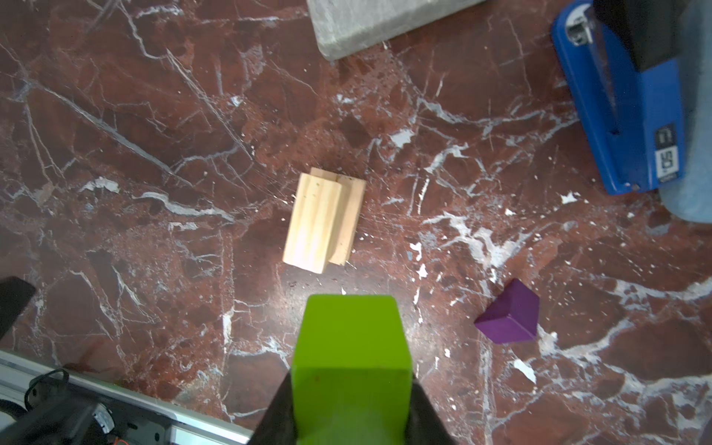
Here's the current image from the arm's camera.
Is pulling the blue-and-black stapler to the right in the photo a way to move it away from the lime green block located at (352,365)? yes
If y counts upward from the bottom of the image, does min(y of the purple block located at (508,322), y of the blue-and-black stapler) equal the y of the purple block located at (508,322)? yes
Pulled directly away from the camera, would the blue-and-black stapler lead the way ahead of the lime green block located at (352,365)? yes
With depth measured from the camera, does `depth(the blue-and-black stapler) < depth(the lime green block located at (352,365))` hold? no
If the purple block located at (508,322) were pushed to the right in the image, would it end up nearer the photo's centre? no
Which side of the blue-and-black stapler, left or right from the camera's view, can a gripper come in from sideways with no risk of bumping the lime green block located at (352,365)? right
